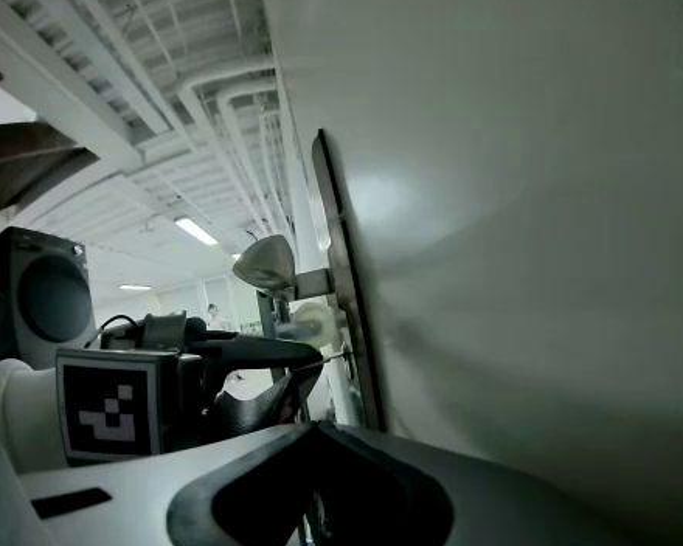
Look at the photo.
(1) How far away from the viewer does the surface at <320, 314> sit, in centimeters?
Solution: I'd estimate 59 centimeters.
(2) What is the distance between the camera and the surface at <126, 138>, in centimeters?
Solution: Around 119 centimeters.
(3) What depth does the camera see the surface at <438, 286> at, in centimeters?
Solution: It's roughly 9 centimeters from the lens.
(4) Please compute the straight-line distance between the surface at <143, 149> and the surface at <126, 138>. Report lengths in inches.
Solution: About 6 inches apart.
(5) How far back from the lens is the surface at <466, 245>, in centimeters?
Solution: I'd estimate 7 centimeters.
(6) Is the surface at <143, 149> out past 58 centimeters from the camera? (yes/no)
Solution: Yes
